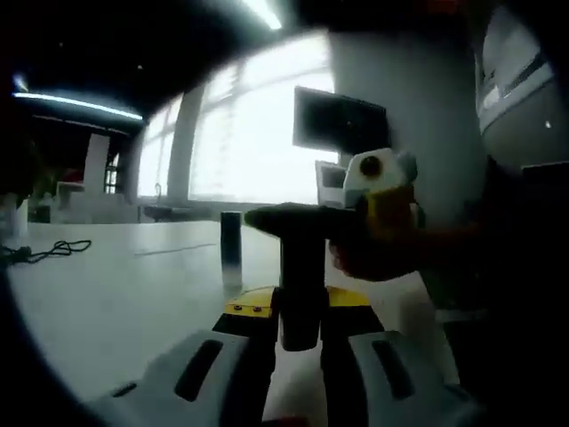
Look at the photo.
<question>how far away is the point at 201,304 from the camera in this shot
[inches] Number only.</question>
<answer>8.5</answer>
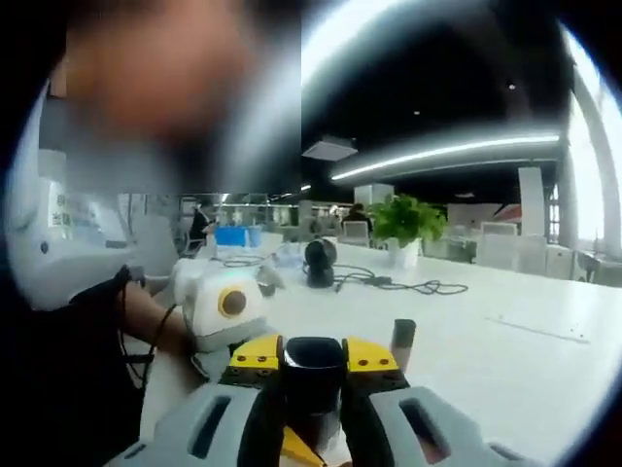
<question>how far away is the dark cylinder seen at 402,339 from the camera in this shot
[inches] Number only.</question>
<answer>7.7</answer>
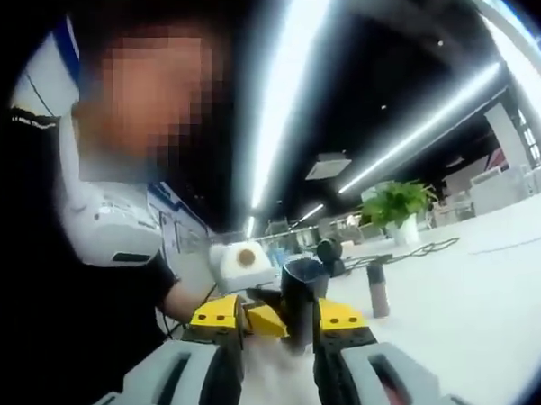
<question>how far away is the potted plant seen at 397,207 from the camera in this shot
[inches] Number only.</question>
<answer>28.7</answer>
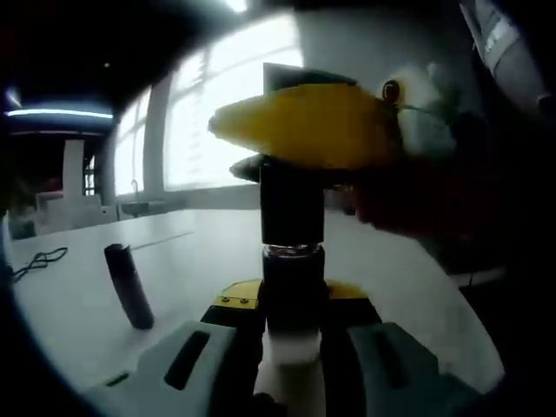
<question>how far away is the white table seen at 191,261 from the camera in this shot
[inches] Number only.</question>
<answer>11.5</answer>
